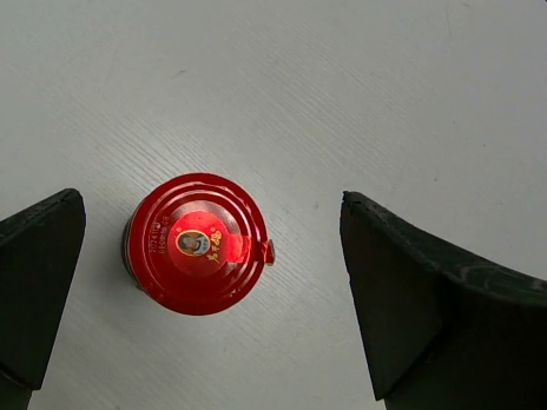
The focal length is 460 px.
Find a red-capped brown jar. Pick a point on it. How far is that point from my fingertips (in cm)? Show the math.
Where the fingertips would meet: pixel (210, 200), depth ~ 14.9 cm
Red-capped brown jar: pixel (197, 249), depth ~ 21.2 cm
Forward = object depth - fingertip depth = 21.2 - 14.9 = 6.3 cm
Right of the fingertips ~ -0.8 cm
Down from the fingertips ~ 3.0 cm
Distance = sqrt(forward**2 + right**2 + down**2) = sqrt(6.3**2 + (-0.8)**2 + 3.0**2) = 7.0 cm
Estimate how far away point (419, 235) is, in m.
0.104
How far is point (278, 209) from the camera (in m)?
0.370
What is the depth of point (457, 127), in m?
0.430
